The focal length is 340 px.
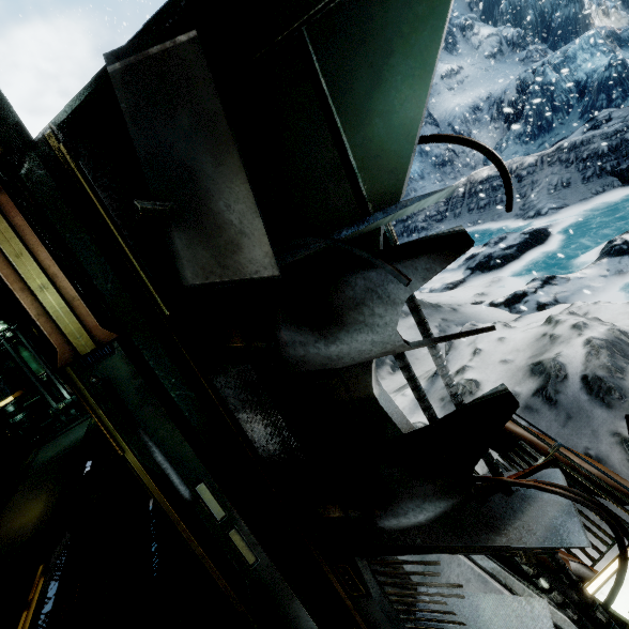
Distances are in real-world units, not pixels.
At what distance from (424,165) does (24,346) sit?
82.7ft

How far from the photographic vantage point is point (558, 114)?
2106 centimetres

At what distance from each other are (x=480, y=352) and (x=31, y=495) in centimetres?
900

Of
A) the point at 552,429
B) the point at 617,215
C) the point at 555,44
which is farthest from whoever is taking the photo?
the point at 555,44

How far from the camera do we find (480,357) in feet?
12.1

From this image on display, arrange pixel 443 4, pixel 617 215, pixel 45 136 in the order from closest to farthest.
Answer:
pixel 443 4
pixel 45 136
pixel 617 215

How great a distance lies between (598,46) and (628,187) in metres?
18.8

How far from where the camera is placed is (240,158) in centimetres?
86

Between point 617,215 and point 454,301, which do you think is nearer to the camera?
point 454,301

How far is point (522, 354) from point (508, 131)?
26792mm

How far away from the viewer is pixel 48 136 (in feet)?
3.35

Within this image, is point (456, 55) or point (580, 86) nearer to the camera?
point (580, 86)

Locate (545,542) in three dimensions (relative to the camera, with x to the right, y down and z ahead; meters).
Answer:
(0.75, 0.75, 1.12)

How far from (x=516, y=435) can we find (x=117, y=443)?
2636 mm

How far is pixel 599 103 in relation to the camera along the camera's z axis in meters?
19.1

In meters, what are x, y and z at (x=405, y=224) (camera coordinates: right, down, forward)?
(4.29, -4.22, 15.94)

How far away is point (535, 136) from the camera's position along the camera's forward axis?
21.9 metres

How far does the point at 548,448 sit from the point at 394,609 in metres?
1.51

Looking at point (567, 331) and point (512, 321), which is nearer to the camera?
point (567, 331)

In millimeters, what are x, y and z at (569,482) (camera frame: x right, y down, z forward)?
(1596, 1052, 2133)

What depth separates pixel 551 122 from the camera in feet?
70.0

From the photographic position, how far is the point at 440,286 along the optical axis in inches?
346

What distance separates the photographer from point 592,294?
5.82 meters
